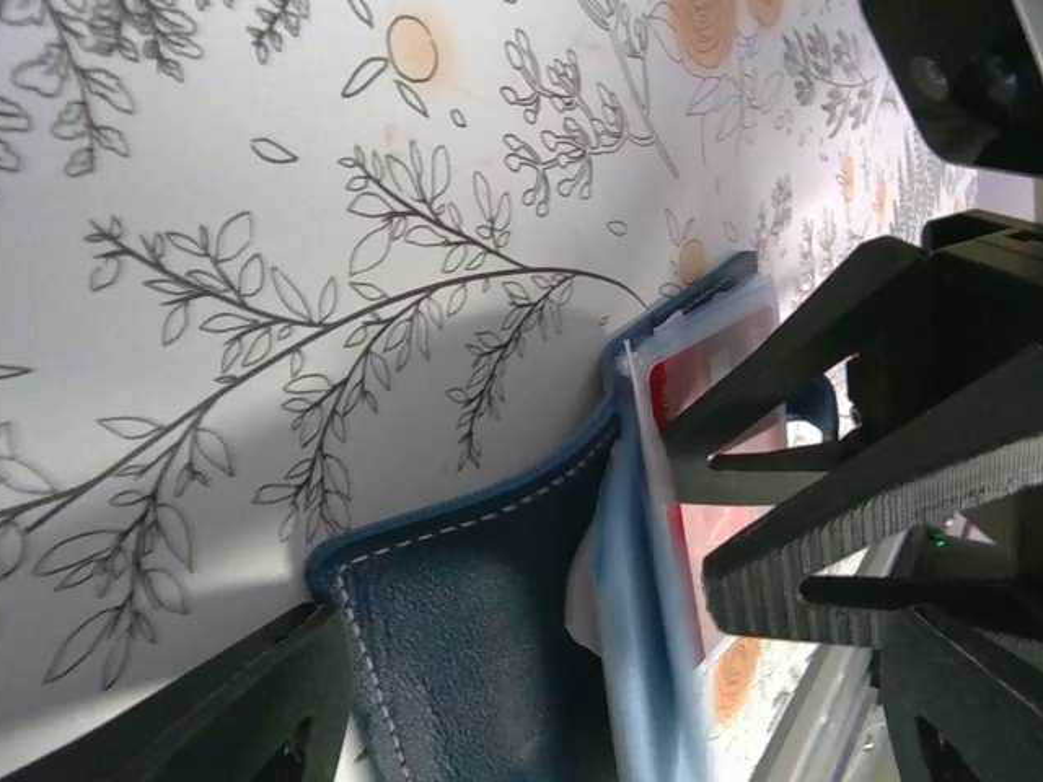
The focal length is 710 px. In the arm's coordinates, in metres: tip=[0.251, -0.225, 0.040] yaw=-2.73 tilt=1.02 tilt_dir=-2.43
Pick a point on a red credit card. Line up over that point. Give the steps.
Red credit card: pixel (695, 367)
Going straight down, the gripper lands at: (438, 583)
Gap right in the image ~ 0.082 m
Gap up in the image ~ 0.024 m
Image right, in the arm's axes = (cos(yaw), sin(yaw)) = (cos(-2.73), sin(-2.73)) = (-0.916, -0.400)
Image up, in the arm's axes = (-sin(yaw), cos(yaw)) = (0.400, -0.916)
Move = gap right * image right + gap up * image up = 0.082 * (-0.916, -0.400) + 0.024 * (0.400, -0.916) = (-0.066, -0.055) m
New position = tip + move = (0.251, -0.225) + (-0.066, -0.055) = (0.185, -0.280) m
Length of the move = sqrt((-0.066)**2 + (-0.055)**2) = 0.086 m
Lined up before moving (within 0.02 m)? 0.086 >= 0.02, so no
